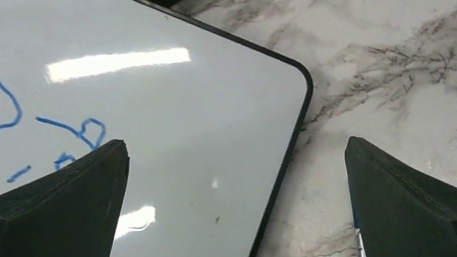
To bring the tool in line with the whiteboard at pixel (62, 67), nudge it left.
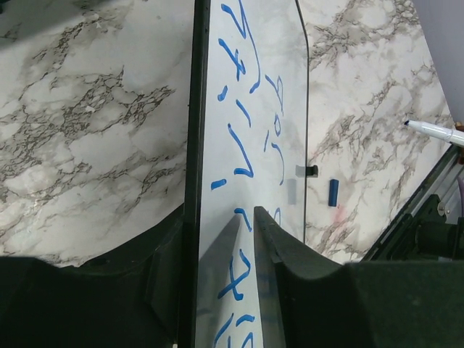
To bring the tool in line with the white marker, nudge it right.
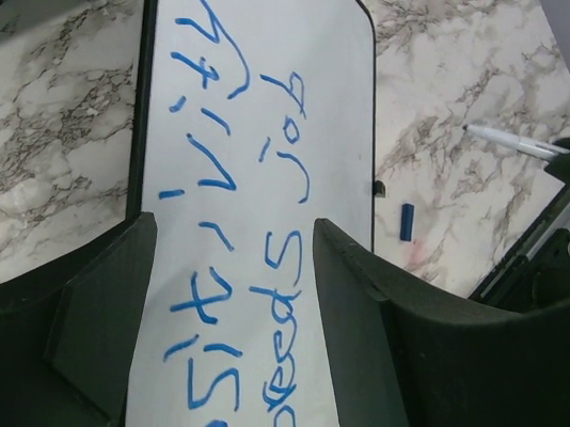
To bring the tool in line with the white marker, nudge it right.
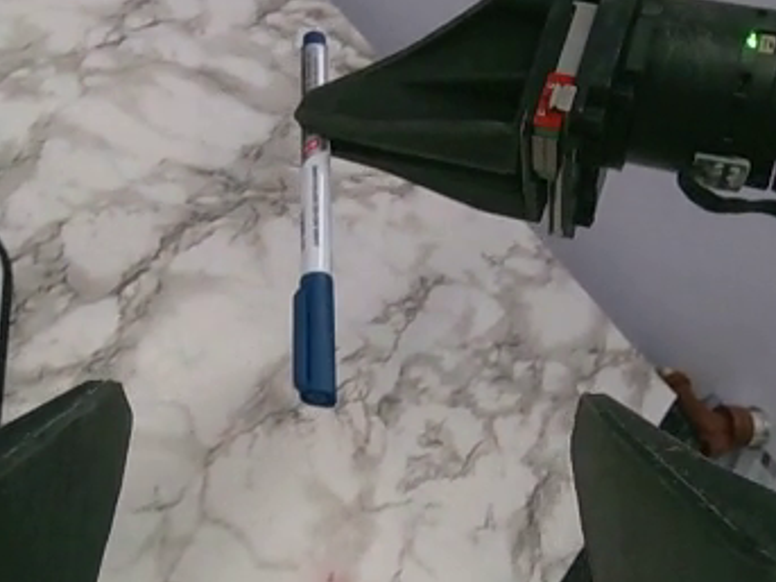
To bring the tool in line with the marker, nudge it left.
